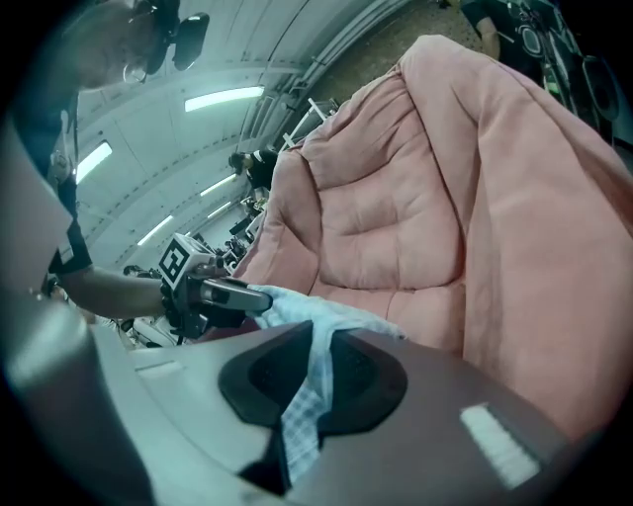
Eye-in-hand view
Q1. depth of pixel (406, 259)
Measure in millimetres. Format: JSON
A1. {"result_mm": 267}

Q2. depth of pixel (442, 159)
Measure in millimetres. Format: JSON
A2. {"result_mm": 167}

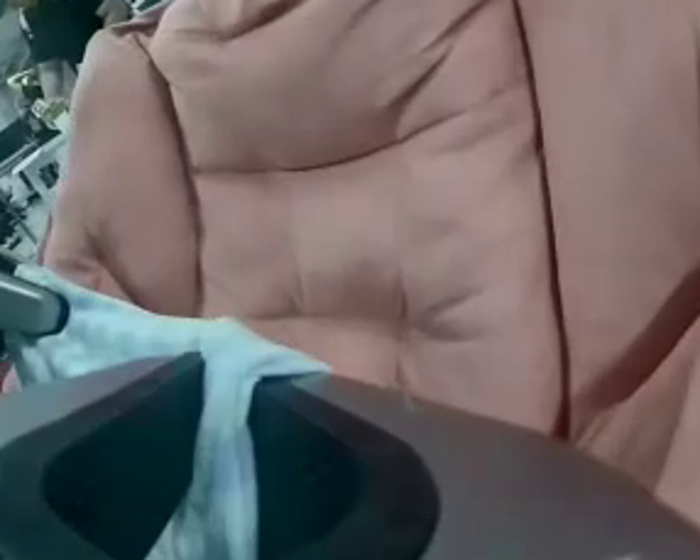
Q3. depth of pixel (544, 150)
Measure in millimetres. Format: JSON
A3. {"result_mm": 226}

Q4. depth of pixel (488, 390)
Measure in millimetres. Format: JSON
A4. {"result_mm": 266}

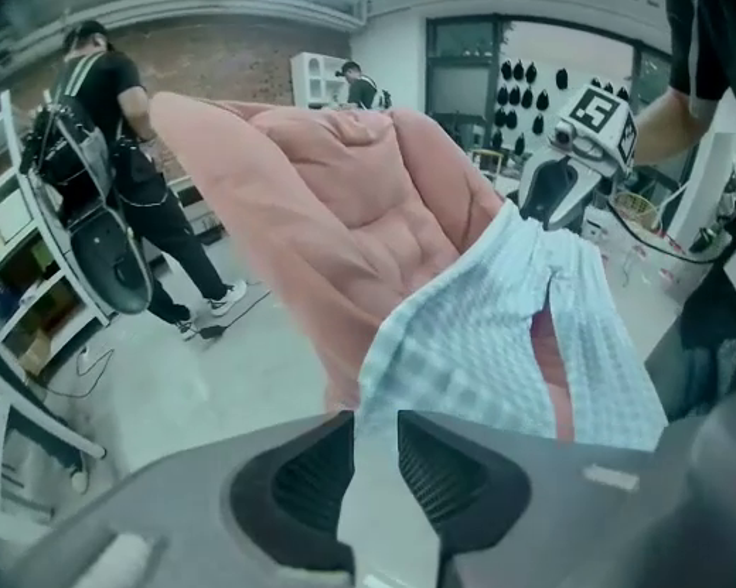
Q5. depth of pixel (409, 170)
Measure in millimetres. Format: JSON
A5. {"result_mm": 502}

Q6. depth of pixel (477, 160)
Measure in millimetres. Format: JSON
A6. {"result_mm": 2475}

